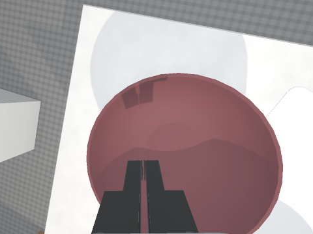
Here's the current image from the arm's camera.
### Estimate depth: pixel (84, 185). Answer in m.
about 0.234 m

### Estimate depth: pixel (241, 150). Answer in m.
about 0.181 m

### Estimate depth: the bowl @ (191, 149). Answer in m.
about 0.205 m

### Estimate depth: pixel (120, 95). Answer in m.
about 0.153 m

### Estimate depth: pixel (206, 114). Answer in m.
about 0.190 m

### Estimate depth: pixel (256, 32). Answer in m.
about 0.978 m

